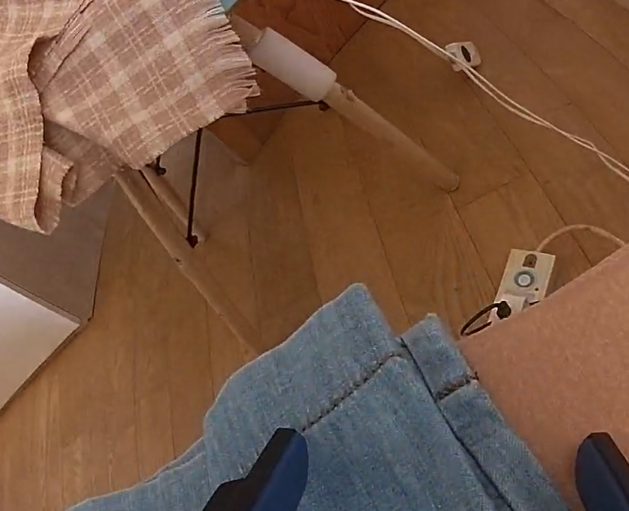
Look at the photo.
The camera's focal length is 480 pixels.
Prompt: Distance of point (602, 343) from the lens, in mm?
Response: About 111 millimetres from the camera.

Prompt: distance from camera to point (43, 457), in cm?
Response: It's 98.9 centimetres away.

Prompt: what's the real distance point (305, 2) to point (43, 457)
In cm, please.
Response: Approximately 120.5 centimetres.

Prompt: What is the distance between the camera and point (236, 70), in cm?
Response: Roughly 33.7 centimetres from the viewpoint.

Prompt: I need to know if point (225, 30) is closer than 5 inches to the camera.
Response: No.

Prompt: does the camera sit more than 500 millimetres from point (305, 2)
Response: Yes.

